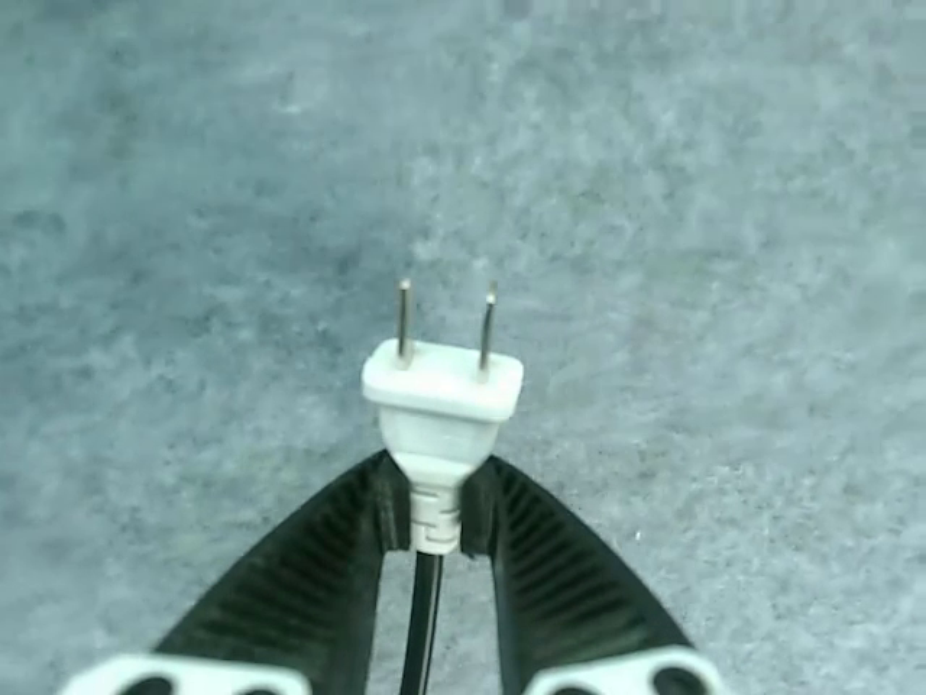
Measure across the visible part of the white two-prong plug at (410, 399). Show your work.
Actual span ≈ 2.4 cm
Opposite edges: (364, 380), (495, 435)
Span in the image = √((495 - 364)² + (435 - 380)²) = 142 px
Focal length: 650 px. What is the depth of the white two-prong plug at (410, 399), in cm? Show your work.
Distance from the camera = focal length × actual span / span in the image = 650 × 2.4 / 142 = 11.0 cm
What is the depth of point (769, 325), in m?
0.15
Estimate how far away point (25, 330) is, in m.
0.15
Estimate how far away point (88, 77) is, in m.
0.14
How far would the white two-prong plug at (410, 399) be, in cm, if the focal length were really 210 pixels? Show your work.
Distance from the camera = focal length × actual span / span in the image = 210 × 2.4 / 142 = 3.5 cm
